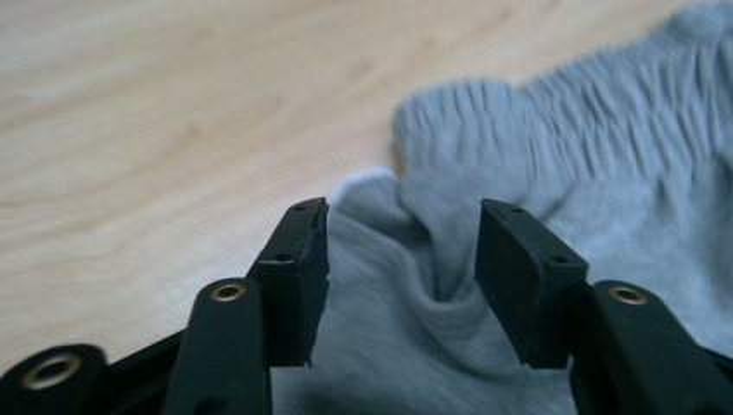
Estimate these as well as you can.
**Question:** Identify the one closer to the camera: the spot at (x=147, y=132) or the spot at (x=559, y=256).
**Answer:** the spot at (x=559, y=256)

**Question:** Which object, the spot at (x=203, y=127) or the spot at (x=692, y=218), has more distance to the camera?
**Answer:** the spot at (x=203, y=127)

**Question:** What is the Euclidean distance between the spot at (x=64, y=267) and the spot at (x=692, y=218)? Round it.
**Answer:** about 10 inches

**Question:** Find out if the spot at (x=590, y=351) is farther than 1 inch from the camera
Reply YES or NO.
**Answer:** YES

